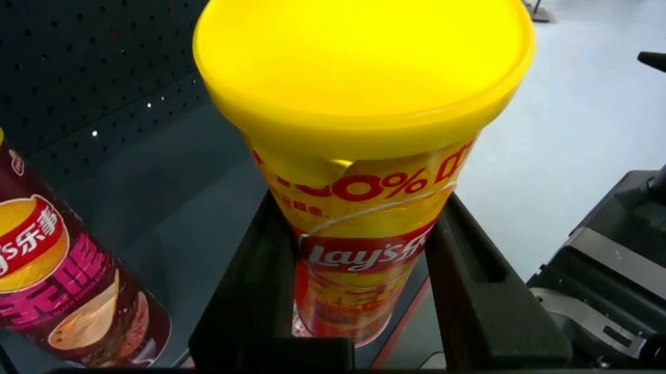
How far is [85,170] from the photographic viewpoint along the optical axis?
41.3 cm

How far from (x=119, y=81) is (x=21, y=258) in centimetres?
31.2

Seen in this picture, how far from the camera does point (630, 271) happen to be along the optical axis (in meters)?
0.437

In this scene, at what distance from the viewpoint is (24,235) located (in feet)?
0.529

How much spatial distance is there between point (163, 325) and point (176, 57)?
0.344 meters

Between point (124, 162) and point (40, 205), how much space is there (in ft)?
0.971

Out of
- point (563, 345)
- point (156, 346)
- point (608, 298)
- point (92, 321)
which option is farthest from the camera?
point (608, 298)

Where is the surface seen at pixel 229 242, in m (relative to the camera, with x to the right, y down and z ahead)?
(-0.103, 0.053, 0.346)

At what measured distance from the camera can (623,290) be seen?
1.400 feet

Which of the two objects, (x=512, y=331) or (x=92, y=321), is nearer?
(x=512, y=331)

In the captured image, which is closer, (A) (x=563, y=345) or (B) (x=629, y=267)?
(A) (x=563, y=345)

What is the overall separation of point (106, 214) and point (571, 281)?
0.585 metres

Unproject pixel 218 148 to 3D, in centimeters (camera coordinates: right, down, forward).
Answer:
(-14.8, -5.5, 44.6)

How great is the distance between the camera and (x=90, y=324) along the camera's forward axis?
21.1cm

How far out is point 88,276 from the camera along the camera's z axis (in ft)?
0.648

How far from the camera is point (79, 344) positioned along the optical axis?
0.214 meters

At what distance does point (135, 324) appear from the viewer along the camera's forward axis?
24.3 centimetres
